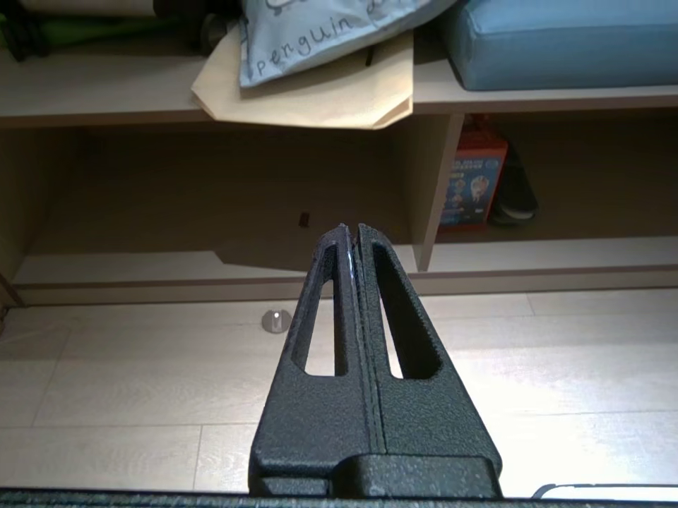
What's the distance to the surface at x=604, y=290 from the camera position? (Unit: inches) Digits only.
37.1
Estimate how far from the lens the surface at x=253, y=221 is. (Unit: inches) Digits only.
37.6
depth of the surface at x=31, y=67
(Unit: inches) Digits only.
26.9
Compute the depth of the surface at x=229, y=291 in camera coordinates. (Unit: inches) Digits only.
34.6
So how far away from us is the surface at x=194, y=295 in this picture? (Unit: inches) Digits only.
34.8
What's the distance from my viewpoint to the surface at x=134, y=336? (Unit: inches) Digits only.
33.5
